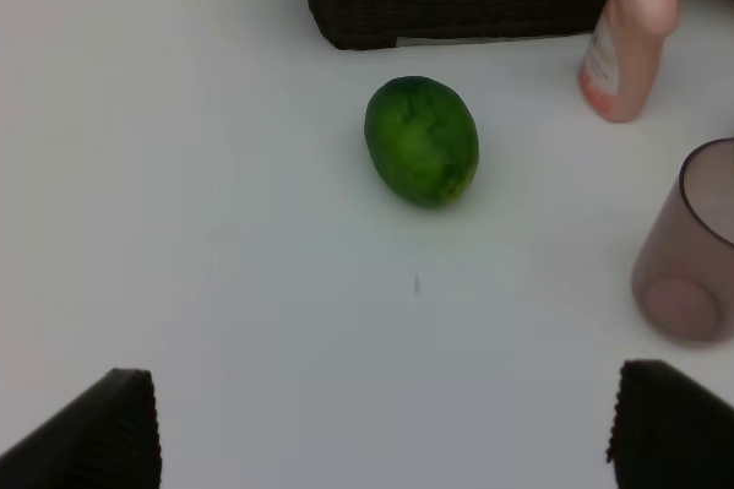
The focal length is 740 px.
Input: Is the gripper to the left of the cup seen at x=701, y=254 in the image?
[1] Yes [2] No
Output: 1
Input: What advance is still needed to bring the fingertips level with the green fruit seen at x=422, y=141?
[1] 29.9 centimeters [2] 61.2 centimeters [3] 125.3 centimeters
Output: 1
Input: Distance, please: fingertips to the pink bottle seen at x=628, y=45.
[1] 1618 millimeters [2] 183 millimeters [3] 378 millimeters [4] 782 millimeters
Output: 3
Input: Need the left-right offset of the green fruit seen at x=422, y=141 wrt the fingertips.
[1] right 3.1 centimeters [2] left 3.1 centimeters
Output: 1
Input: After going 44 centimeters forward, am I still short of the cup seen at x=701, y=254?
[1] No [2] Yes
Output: 1
